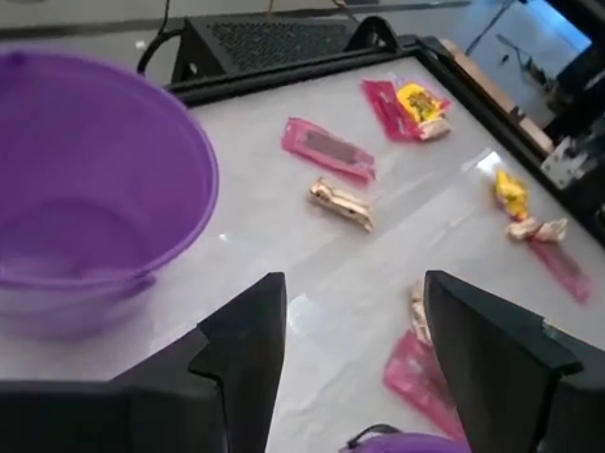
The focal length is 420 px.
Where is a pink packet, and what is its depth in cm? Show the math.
Pixel: (309, 141)
Endpoints: (285, 130), (373, 169)
Size in pixels = √((373 - 285)² + (169 - 130)²) = 96 px
Real size ≈ 11.1 cm
Depth = focal length · real size / size in pixels = 420 · 11.1 / 96 = 48.6 cm
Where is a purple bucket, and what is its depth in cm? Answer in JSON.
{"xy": [57, 168], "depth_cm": 28.0}
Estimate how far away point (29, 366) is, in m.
0.245
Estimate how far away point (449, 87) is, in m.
0.714
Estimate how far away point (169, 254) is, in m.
0.195
